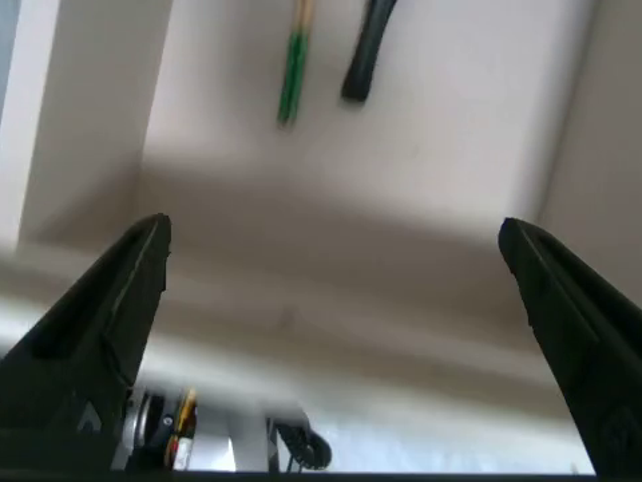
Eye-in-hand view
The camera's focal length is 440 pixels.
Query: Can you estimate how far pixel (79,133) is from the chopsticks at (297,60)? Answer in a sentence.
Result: Measured in 3D, the distance from the chopsticks at (297,60) to pixel (79,133) is 179 millimetres.
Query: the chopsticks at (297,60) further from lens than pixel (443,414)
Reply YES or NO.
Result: YES
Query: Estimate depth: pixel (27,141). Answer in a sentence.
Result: From the viewpoint of this photo, pixel (27,141) is 212 millimetres away.
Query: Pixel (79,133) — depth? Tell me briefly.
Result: The z-distance from the camera to pixel (79,133) is 247 millimetres.
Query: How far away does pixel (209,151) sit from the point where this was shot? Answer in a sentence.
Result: The distance between the camera and pixel (209,151) comes out to 355 millimetres.
